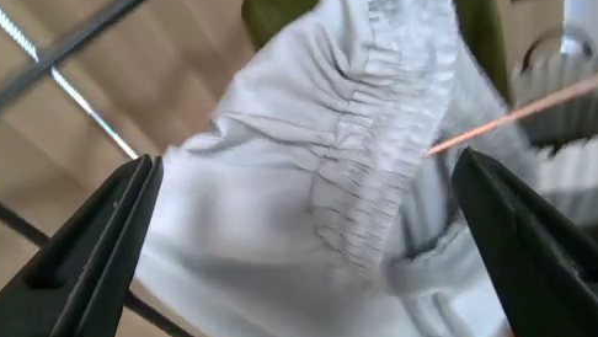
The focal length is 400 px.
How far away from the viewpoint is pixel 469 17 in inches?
21.80

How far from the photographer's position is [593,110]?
1.141 m

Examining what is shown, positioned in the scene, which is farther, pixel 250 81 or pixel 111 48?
pixel 111 48

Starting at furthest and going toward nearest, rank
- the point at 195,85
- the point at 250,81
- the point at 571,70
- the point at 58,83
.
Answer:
the point at 571,70 → the point at 195,85 → the point at 58,83 → the point at 250,81

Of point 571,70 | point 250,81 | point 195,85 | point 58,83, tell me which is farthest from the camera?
point 571,70

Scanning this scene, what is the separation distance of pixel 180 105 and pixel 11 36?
0.305m

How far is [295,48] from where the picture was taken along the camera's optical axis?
24.3cm

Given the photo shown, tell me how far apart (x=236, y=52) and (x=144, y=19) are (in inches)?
8.55

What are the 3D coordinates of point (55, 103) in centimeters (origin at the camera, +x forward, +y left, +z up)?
(69.6, 42.9, 11.4)

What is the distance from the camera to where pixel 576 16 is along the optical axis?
1.483 meters

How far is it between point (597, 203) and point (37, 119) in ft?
3.847

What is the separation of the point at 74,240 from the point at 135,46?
27.97 inches

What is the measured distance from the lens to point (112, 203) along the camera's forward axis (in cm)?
11.5

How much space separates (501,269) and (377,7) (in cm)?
16.7

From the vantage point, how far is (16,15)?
23.80 inches

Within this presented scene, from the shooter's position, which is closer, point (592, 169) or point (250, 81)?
point (250, 81)

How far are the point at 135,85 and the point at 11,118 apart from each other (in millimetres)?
222

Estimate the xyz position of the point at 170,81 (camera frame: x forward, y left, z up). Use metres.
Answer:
(0.791, 0.252, 0.171)

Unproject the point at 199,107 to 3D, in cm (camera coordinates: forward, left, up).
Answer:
(84.6, 20.7, 12.8)

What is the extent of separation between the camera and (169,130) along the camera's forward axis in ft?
2.714

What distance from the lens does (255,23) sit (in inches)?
31.12

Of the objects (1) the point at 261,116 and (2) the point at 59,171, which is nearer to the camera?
(1) the point at 261,116

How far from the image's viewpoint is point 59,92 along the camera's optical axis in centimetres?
68.5
